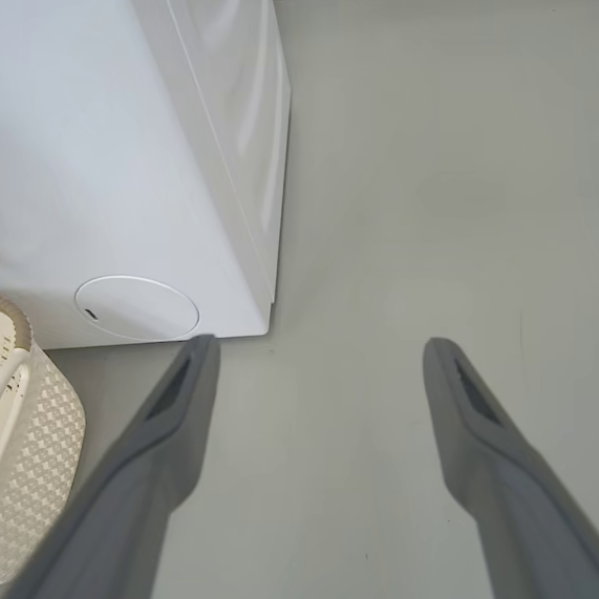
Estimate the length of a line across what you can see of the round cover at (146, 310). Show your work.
Actual size ≈ 10.5 cm
Endpoints: (73, 296), (197, 321)
Size in the image = √((197 − 73)² + (321 − 296)²) = 126 px
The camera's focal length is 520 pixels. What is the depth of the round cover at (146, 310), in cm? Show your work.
Distance = focal length × actual size ÷ size in the image = 520 × 10.5 ÷ 126 = 43.3 cm
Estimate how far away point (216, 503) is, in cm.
41.0
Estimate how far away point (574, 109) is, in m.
0.610
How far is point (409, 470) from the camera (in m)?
0.397
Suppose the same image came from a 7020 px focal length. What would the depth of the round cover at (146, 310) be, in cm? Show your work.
Distance = focal length × actual size ÷ size in the image = 7020 × 10.5 ÷ 126 = 585.0 cm
